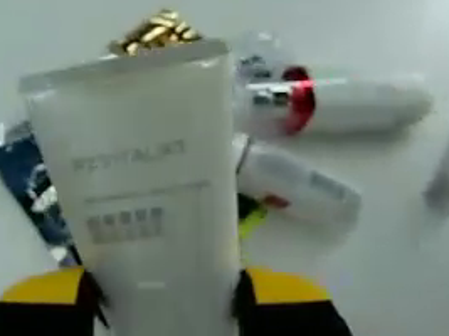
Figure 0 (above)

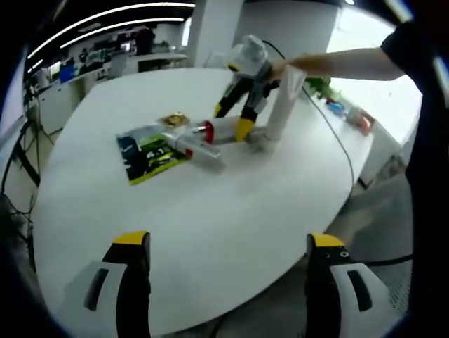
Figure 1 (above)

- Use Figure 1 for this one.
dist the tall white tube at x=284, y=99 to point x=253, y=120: 7 cm
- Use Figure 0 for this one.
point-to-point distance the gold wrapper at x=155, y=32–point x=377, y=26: 24 cm
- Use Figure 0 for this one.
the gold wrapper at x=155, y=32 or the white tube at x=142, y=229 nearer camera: the white tube
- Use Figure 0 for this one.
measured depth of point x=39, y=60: 24 cm
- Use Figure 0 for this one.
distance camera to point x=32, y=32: 25 cm
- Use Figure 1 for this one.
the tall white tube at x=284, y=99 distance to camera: 24 cm
